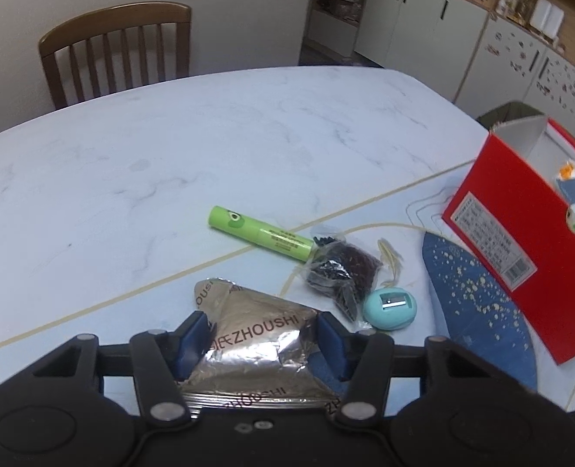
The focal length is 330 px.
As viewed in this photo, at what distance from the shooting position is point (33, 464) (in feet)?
0.103

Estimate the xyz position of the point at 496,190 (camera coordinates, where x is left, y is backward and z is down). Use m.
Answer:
(-0.186, -0.243, -0.039)

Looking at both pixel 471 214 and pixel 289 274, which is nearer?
pixel 289 274

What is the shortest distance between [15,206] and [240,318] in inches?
10.12

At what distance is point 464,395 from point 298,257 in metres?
0.182

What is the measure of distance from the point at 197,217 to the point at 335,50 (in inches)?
112.36

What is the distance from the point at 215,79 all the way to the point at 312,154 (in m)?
0.205

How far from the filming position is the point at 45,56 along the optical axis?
57.8cm

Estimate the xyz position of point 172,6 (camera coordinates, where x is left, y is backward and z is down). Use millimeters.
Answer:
(311, -713, -650)

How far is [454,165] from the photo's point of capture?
383mm

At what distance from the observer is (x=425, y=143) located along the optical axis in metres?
0.401

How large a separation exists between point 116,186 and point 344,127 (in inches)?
10.61

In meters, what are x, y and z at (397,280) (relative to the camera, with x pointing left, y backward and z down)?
(-0.089, -0.250, 0.037)

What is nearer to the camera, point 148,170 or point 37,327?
point 37,327

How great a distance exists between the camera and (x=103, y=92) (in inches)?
32.30

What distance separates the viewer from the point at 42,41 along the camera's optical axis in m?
0.543

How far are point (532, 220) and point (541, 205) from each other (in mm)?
17

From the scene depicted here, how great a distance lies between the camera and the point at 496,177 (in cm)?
23.8

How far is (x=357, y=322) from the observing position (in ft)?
0.711

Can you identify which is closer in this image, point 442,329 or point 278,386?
point 278,386

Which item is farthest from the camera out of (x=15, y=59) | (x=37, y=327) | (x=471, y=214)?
(x=15, y=59)

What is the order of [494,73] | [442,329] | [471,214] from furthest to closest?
[494,73] → [471,214] → [442,329]

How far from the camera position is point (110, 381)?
6.39 inches
